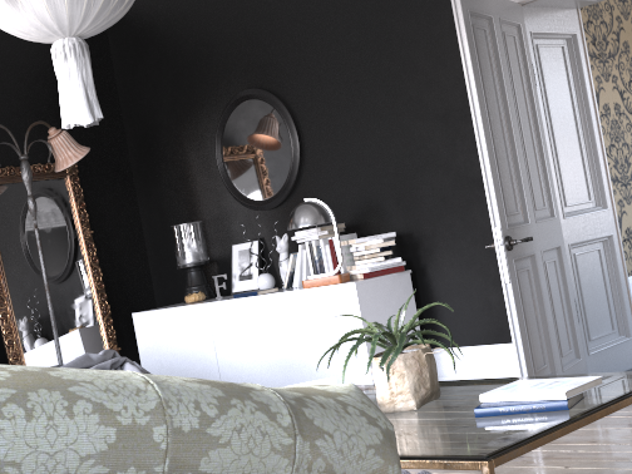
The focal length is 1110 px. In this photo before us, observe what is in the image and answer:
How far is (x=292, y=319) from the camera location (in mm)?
7462

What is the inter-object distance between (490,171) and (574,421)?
2.85m

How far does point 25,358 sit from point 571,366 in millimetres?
4188

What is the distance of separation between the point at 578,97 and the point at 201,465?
6142mm

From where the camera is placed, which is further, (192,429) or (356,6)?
(356,6)

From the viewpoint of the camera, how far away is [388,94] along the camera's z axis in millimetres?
7510

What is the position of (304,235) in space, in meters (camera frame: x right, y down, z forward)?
(-0.08, -0.01, 7.71)

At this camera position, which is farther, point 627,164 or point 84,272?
point 627,164

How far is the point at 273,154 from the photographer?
8291 millimetres

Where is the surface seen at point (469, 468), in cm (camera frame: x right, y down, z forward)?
(39, 59, 283)

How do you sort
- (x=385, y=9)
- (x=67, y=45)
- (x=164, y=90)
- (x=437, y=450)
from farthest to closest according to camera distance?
(x=164, y=90) → (x=385, y=9) → (x=67, y=45) → (x=437, y=450)

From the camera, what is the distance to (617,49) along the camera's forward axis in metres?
11.1

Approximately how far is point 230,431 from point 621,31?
10.4 metres

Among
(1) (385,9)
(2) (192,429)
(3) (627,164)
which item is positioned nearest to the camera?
(2) (192,429)

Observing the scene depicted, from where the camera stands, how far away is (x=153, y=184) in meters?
9.37

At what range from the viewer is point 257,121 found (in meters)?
8.37

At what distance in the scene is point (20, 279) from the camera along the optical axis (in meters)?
8.53

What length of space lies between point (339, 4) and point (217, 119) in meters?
1.54

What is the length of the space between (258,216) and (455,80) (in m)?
2.11

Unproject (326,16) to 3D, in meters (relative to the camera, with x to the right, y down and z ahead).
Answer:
(0.07, -1.54, 7.81)

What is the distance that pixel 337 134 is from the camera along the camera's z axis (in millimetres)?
7867

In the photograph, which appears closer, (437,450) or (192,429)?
(192,429)

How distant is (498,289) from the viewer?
7.08 metres
